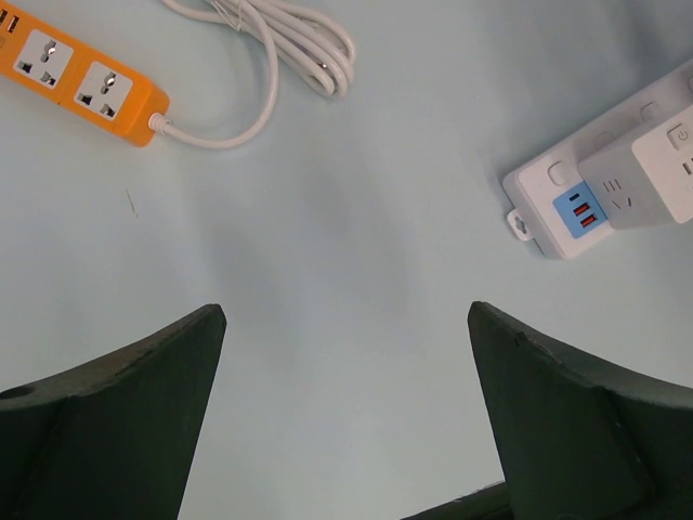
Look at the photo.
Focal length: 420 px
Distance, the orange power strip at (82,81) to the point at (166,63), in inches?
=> around 2.5 inches
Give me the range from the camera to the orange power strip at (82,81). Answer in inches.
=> around 12.2 inches
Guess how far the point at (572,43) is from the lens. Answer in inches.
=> around 13.2 inches
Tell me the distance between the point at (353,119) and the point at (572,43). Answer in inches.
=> around 7.3 inches
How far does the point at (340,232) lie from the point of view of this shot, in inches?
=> around 13.2 inches
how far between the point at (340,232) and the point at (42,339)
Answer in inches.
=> around 10.0 inches
